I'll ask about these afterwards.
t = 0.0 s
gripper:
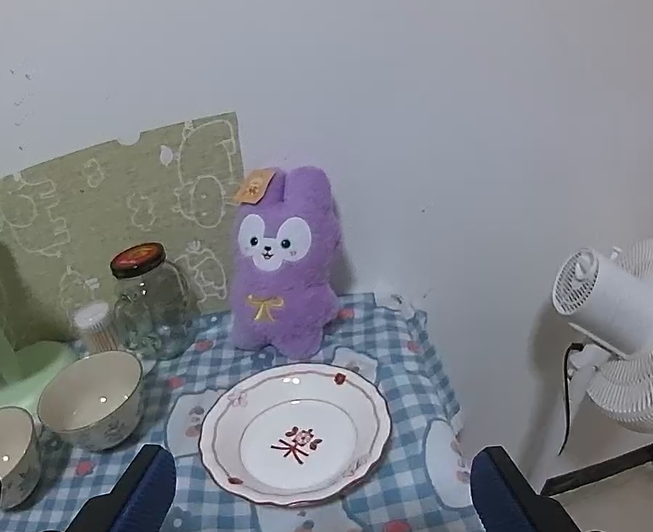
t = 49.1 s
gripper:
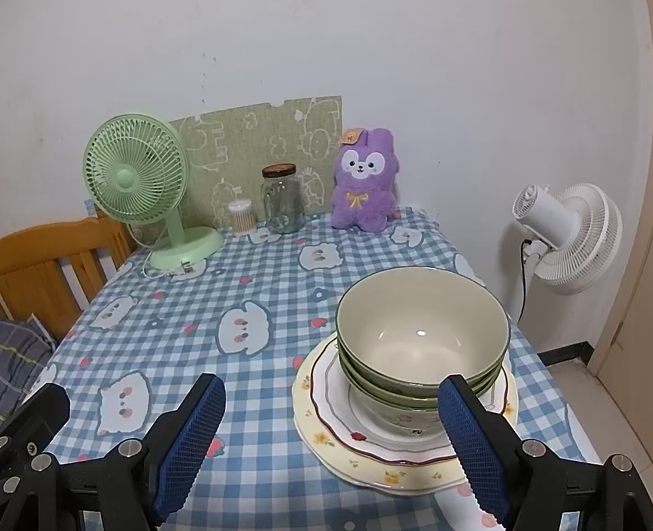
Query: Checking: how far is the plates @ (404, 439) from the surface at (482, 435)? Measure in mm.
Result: 179
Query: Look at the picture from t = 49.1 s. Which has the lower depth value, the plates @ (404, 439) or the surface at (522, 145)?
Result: plates @ (404, 439)
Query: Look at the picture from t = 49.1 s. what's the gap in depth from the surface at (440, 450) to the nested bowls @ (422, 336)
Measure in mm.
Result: 55
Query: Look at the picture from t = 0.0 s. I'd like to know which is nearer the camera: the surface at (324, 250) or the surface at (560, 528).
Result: surface at (560, 528)
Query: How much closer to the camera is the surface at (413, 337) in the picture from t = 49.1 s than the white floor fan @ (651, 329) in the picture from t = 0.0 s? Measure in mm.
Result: 203
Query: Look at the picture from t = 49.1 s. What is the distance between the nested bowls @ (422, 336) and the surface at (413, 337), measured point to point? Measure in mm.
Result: 8
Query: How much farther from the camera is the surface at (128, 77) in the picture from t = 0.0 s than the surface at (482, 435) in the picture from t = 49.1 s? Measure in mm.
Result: 408
